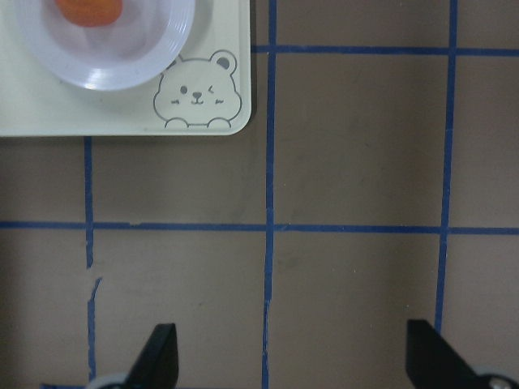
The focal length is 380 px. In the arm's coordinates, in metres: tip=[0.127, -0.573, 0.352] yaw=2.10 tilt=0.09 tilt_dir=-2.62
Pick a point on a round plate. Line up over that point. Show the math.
Round plate: pixel (117, 56)
Where the gripper would land: (271, 232)
Gap right in the picture ≈ -0.193 m
Gap up in the picture ≈ 0.233 m
Picture right, in the arm's axes = (cos(yaw), sin(yaw)) = (cos(2.10), sin(2.10)) = (-0.505, 0.863)
Picture up, in the arm's axes = (-sin(yaw), cos(yaw)) = (-0.863, -0.505)
Move = gap right × picture right + gap up × picture up = -0.193 × (-0.505, 0.863) + 0.233 × (-0.863, -0.505) = (-0.104, -0.284) m
Goal = tip + move = (0.127, -0.573) + (-0.104, -0.284) = (0.023, -0.857) m
Length of the move = √((-0.104)² + (-0.284)²) = 0.302 m
Lined up already (within 0.02 m)? 0.302 ≥ 0.02, so no
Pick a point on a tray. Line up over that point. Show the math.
Tray: pixel (209, 73)
Where the gripper would land: (271, 232)
Gap right in the picture ≈ -0.076 m
Gap up in the picture ≈ 0.211 m
Picture right, in the arm's axes = (cos(yaw), sin(yaw)) = (cos(2.10), sin(2.10)) = (-0.505, 0.863)
Picture up, in the arm's axes = (-sin(yaw), cos(yaw)) = (-0.863, -0.505)
Move = gap right × picture right + gap up × picture up = -0.076 × (-0.505, 0.863) + 0.211 × (-0.863, -0.505) = (-0.144, -0.172) m
Goal = tip + move = (0.127, -0.573) + (-0.144, -0.172) = (-0.017, -0.745) m
Length of the move = √((-0.144)² + (-0.172)²) = 0.224 m
Lined up already (within 0.02 m)? 0.224 ≥ 0.02, so no
